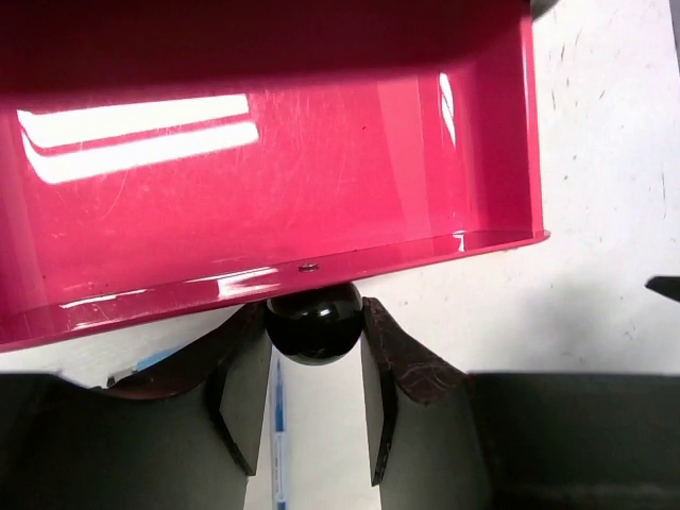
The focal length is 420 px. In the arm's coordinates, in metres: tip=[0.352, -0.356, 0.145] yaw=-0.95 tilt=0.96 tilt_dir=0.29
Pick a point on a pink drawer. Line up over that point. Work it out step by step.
Pink drawer: at (266, 158)
Spot straight below the gripper: (317, 305)
Gap right in the image ≈ -0.021 m
Gap up in the image ≈ 0.048 m
Image right, in the arm's axes = (cos(yaw), sin(yaw)) = (cos(-0.95), sin(-0.95)) = (0.582, -0.813)
Image up, in the arm's axes = (-sin(yaw), cos(yaw)) = (0.813, 0.582)
Move = gap right × image right + gap up × image up = -0.021 × (0.582, -0.813) + 0.048 × (0.813, 0.582) = (0.027, 0.045) m
Target = tip + move = (0.352, -0.356) + (0.027, 0.045) = (0.379, -0.311) m
Distance to move = √(0.027² + 0.045²) = 0.052 m
Lined up before moving (within 0.02 m)? 0.052 ≥ 0.02, so no
